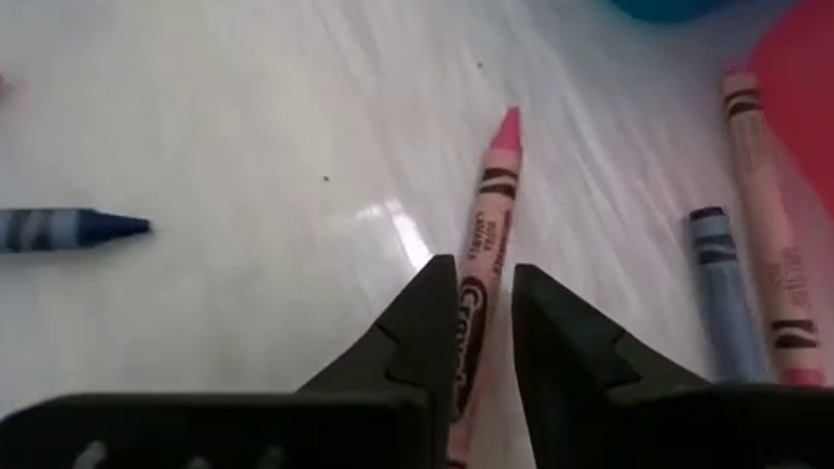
> Euclidean distance, fingertips → the blue crayon at (x=22, y=232)? Use inches.
3.4in
> Tell me whether the pink crayon at (x=484, y=234) is above or below the gripper axis in the wrist view, and how far. Use inches.
up: 0.3in
> In gripper-forward terms, how far away is the pink crayon at (x=484, y=234) from the tips? Use inches.
0.4in
